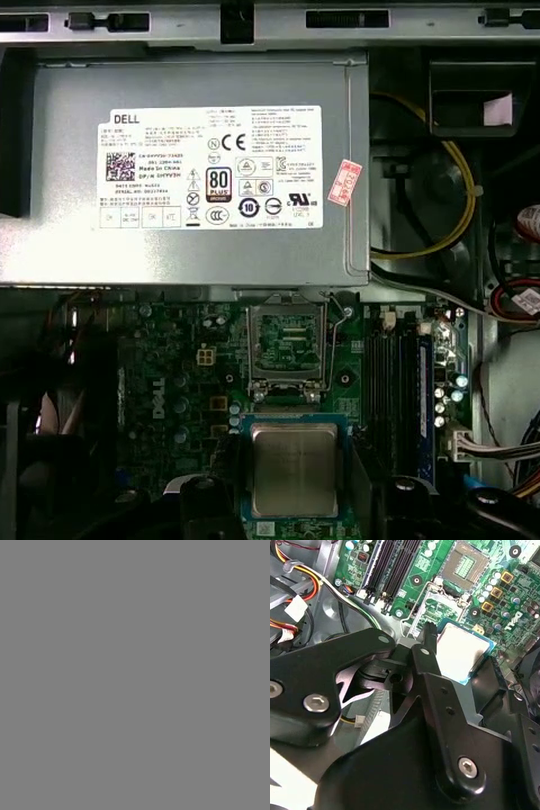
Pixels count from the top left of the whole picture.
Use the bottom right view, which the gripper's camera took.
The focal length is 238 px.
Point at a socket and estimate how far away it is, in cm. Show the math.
Location: (465, 562)
Edges: (453, 583), (475, 548)
Size in pixels = √((475 − 453)² + (583 − 548)²) = 41 px
True size ≈ 4.0 cm
Depth = focal length × true size / size in pixels = 238 × 4.0 / 41 = 23.2 cm
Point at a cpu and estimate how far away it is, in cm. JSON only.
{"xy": [462, 650], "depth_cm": 15.0}
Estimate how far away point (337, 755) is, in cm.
6.5
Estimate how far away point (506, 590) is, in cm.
26.2
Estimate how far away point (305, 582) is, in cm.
22.8
